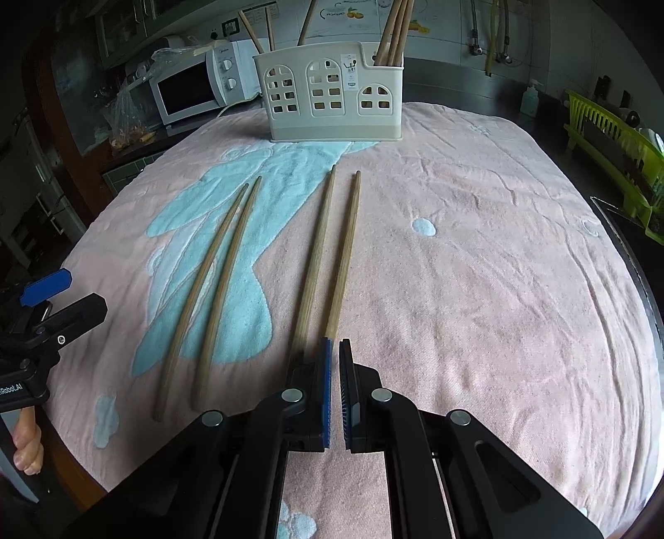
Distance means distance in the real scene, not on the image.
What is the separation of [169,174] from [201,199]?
0.16m

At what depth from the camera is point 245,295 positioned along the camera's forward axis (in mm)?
167

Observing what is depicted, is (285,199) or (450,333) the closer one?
(450,333)

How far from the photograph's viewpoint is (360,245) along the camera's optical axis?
0.18 m

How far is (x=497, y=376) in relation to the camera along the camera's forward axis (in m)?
0.12

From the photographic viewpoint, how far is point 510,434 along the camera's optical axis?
0.09 meters

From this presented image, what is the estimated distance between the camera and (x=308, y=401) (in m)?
0.08

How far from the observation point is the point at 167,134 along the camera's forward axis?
656mm

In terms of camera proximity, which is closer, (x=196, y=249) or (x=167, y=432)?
(x=167, y=432)

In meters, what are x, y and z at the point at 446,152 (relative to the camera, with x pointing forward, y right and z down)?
(0.274, 0.148, -0.167)

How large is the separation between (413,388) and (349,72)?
0.33m

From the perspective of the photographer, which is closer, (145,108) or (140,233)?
(140,233)

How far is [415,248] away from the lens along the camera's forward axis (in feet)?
0.58

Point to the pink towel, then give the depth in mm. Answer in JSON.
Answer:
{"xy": [477, 270], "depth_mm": 160}

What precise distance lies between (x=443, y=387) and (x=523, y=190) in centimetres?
24.7

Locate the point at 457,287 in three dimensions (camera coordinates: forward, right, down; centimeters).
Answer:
(15.3, 8.3, 0.3)

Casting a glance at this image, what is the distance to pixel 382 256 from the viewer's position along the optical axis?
17.6 cm

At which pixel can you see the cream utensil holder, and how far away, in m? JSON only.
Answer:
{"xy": [332, 95], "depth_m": 0.262}

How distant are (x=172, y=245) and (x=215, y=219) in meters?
0.05
